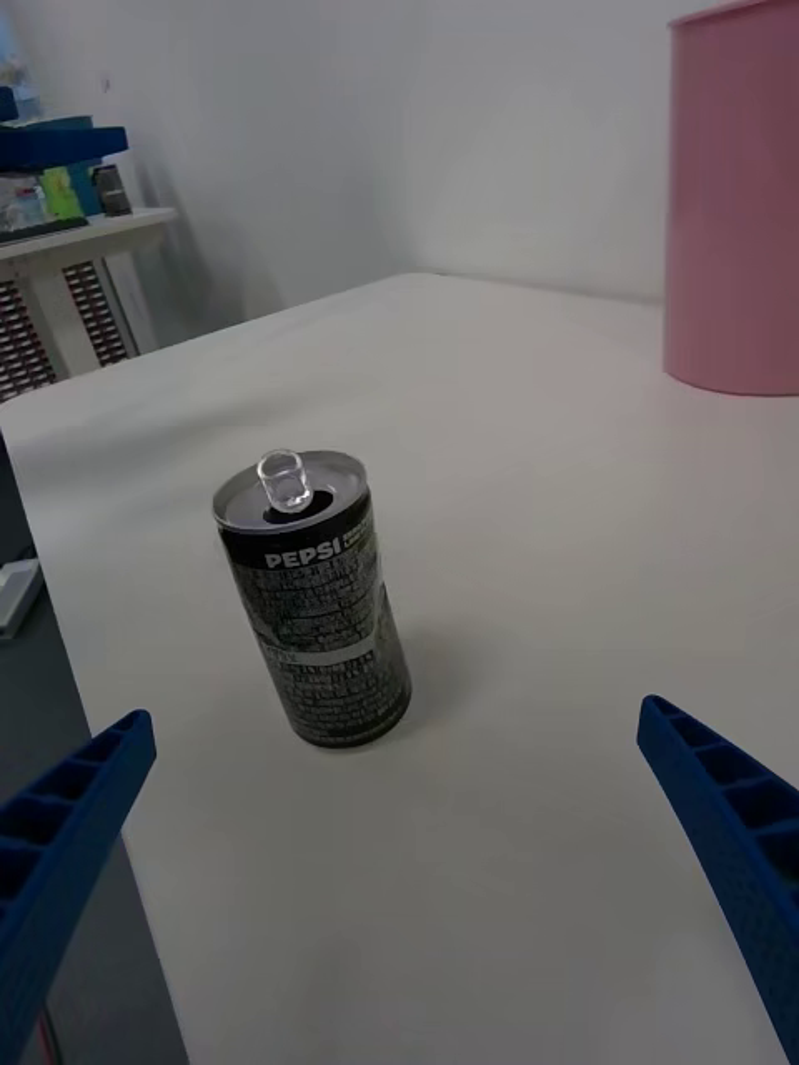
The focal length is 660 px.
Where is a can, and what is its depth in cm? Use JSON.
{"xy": [317, 601], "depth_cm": 20.8}
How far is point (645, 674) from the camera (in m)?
0.256
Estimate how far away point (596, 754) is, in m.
0.229
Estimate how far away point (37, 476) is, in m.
0.547
